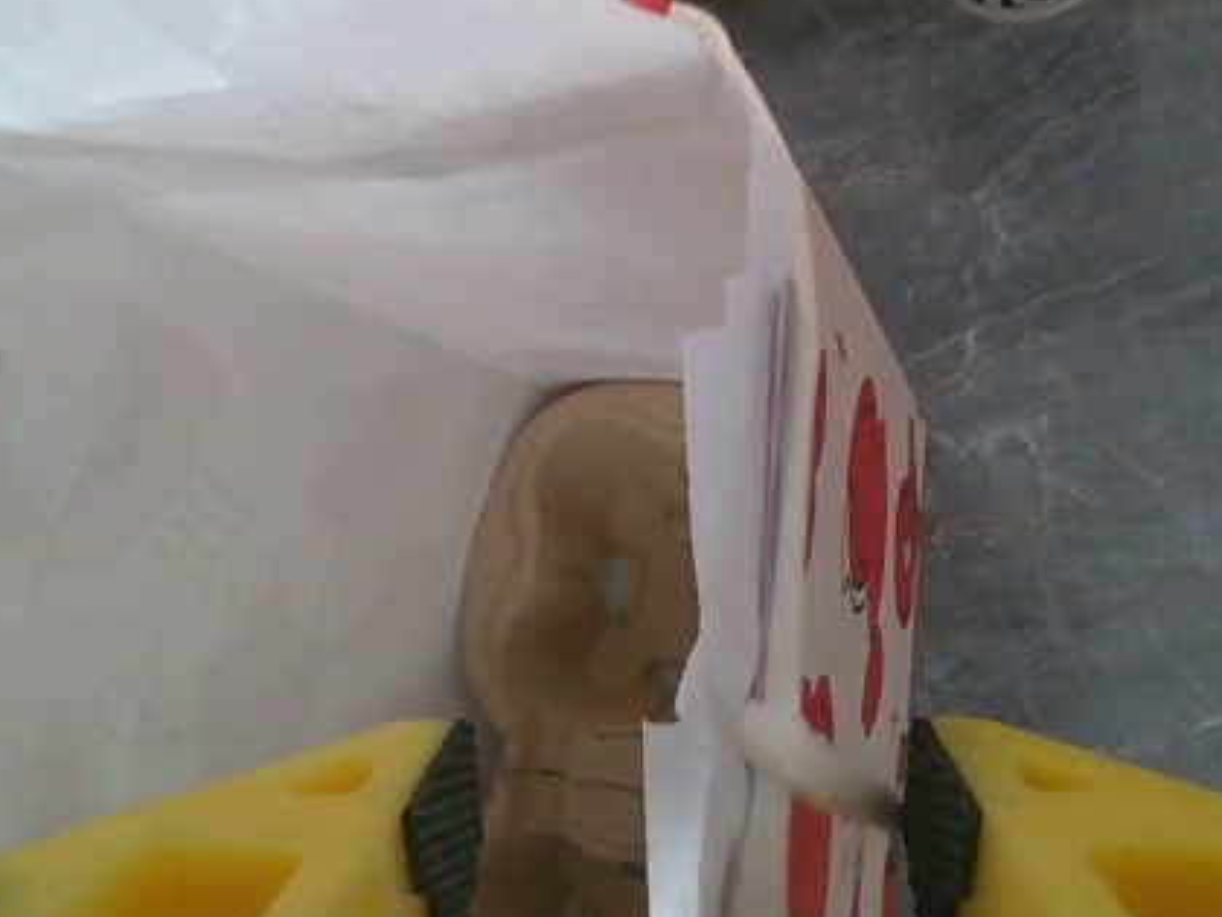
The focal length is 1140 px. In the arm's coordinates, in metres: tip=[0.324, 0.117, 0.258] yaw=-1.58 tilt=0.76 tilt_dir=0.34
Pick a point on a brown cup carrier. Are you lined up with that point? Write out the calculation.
Brown cup carrier: at (574, 583)
Going straight down, the gripper lands at: (959, 674)
Gap right in the image ≈ -0.101 m
Gap up in the image ≈ 0.025 m
Image right, in the arm's axes = (cos(yaw), sin(yaw)) = (cos(-1.58), sin(-1.58)) = (-0.009, -1.000)
Image up, in the arm's axes = (-sin(yaw), cos(yaw)) = (1.000, -0.009)
Move = gap right × image right + gap up × image up = -0.101 × (-0.009, -1.000) + 0.025 × (1.000, -0.009) = (0.026, 0.101) m
Target = tip + move = (0.324, 0.117) + (0.026, 0.101) = (0.350, 0.218) m
Distance to move = √(0.026² + 0.101²) = 0.104 m
Lined up (within 0.02 m)? 0.104 ≥ 0.02, so no
